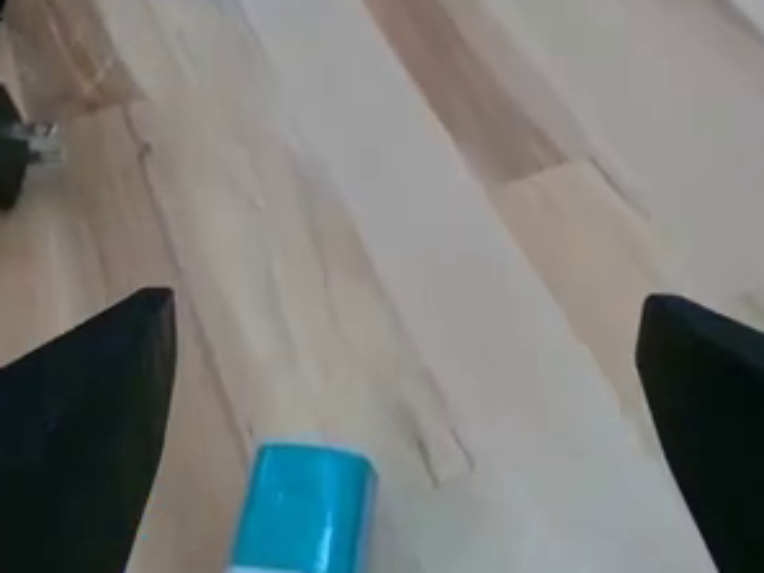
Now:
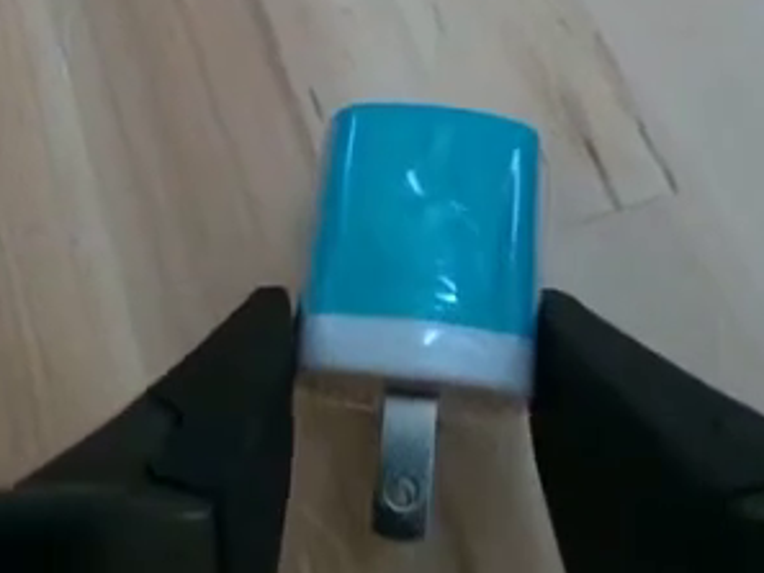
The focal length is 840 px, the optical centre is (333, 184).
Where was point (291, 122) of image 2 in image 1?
[235, 445]
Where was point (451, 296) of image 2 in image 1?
[310, 557]
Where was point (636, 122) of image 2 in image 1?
[450, 427]
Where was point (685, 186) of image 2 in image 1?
[481, 468]
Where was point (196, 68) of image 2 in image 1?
[177, 414]
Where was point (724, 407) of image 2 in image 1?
on the gripper
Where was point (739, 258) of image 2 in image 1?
[516, 514]
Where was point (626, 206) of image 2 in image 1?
[443, 485]
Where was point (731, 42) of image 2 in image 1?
[511, 368]
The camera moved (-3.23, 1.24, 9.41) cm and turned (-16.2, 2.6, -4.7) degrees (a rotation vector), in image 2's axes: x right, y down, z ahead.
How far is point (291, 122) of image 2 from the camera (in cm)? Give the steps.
Same point in image 1: (235, 445)
Lens distortion: small
With the camera's turn undone = (235, 445) rotated by (16.2, -2.6, 4.7) degrees = (190, 191)
Shift in x = 190 - 291 = -101 px
Pixels from centre = 190 - 333 = -143 px
Depth = (focal length * move right - pixels from centre * move ahead) / shift = (840 * (-3.23) - (-143) * 9.41) / (-101) = (-2713.2 - (-1345.63)) / (-101) = -1367.57 / (-101) = 13.5 cm
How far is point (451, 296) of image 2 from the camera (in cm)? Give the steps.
Same point in image 1: (310, 557)
Lens distortion: small
With the camera's turn undone = (310, 557) rotated by (16.2, -2.6, 4.7) degrees = (256, 295)
Shift in x = 256 - 451 = -195 px
Pixels from centre = 256 - 333 = -77 px
Depth = (focal length * move right - pixels from centre * move ahead) / shift = (840 * (-3.23) - (-77) * 9.41) / (-195) = (-2713.2 - (-724.57)) / (-195) = -1988.63 / (-195) = 10.2 cm
